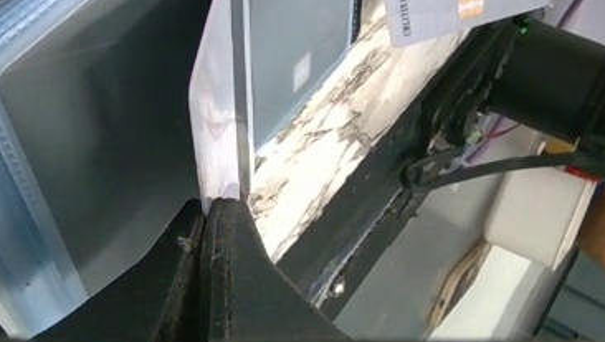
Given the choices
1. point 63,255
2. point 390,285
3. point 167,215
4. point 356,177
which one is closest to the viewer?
point 63,255

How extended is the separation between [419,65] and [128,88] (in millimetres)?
229

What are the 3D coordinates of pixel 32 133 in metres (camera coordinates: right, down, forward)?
(-0.045, -0.006, 0.116)

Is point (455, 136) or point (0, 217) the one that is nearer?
point (0, 217)

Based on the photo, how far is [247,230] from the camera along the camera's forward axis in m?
0.122

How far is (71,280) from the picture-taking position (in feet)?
0.468

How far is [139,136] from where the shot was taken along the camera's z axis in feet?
0.471

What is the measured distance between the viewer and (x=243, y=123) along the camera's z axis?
0.543ft

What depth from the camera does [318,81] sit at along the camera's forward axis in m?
0.216

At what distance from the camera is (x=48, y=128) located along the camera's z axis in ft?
0.391

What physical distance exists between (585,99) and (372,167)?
14.2 cm

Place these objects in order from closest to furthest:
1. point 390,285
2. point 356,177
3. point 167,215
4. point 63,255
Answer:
point 63,255, point 167,215, point 356,177, point 390,285

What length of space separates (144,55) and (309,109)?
0.121 m

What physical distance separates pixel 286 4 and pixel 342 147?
0.426 feet

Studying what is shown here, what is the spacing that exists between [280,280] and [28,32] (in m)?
0.054

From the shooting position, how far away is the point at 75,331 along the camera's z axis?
0.259 ft

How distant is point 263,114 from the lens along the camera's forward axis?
7.57 inches

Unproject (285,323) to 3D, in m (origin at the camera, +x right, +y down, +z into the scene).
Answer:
(-0.002, 0.017, 0.084)

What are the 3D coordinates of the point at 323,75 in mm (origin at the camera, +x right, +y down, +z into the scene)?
(6, -29, 217)

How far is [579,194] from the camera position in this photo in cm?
76.2

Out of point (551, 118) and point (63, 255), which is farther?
point (551, 118)

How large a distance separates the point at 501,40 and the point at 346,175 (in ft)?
0.525

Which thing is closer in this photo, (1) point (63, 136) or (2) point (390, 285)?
(1) point (63, 136)
